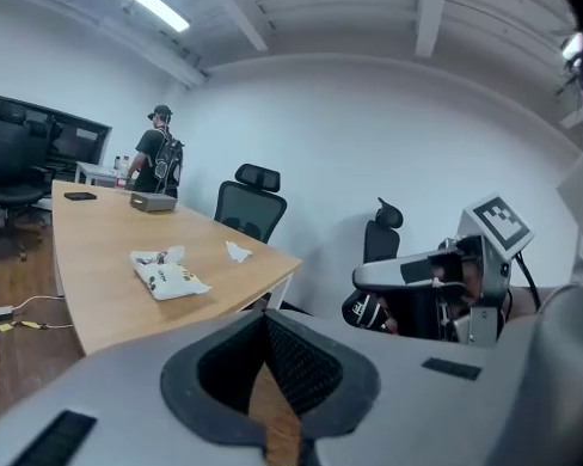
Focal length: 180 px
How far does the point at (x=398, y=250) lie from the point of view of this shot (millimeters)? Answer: 1420 mm
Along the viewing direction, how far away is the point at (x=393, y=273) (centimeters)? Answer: 15.8 cm
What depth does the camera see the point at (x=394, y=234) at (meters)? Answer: 1.329 m
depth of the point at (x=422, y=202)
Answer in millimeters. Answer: 1354 mm
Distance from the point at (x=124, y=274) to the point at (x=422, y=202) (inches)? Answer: 71.2 in
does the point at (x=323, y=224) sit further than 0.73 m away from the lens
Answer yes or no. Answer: Yes
